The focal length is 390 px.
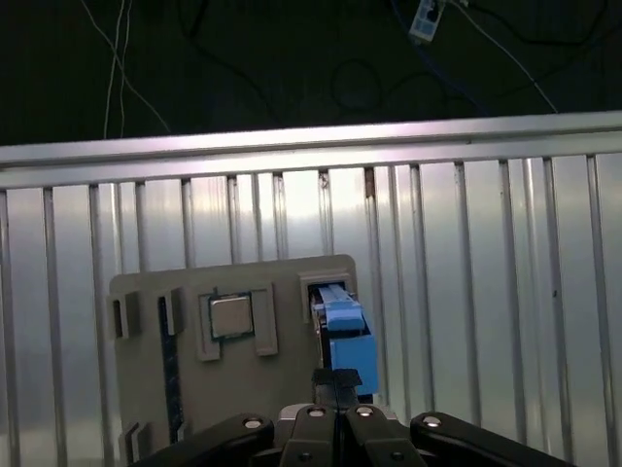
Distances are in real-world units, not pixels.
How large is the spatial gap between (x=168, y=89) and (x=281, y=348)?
108.5 cm

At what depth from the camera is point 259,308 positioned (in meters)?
0.317

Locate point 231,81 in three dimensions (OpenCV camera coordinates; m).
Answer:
(-0.234, -0.476, 1.168)

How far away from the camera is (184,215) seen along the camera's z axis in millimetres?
338

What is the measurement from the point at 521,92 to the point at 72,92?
138.8 cm

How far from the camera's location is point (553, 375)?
1.107ft

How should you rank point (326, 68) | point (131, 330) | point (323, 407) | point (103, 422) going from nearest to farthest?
point (323, 407) → point (131, 330) → point (103, 422) → point (326, 68)

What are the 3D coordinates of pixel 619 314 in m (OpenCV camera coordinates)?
(0.278, 0.069, 0.341)

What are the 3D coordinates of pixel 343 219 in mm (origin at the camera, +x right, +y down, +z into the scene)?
(30, -16, 338)

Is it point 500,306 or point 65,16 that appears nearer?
point 500,306

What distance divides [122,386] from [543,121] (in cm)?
43.0

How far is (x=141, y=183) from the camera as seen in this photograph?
33.7 centimetres

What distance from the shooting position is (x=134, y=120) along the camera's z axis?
1.168 meters

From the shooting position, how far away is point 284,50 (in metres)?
1.169

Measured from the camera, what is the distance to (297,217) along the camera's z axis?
13.26 inches

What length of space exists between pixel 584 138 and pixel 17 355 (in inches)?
20.97

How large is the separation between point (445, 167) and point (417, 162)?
0.083 feet

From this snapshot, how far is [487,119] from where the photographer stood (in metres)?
0.338

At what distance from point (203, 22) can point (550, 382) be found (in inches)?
49.64

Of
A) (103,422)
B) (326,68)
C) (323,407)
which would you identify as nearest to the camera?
(323,407)

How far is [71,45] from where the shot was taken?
1.173m

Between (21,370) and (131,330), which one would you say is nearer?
(131,330)

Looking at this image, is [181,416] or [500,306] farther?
[500,306]
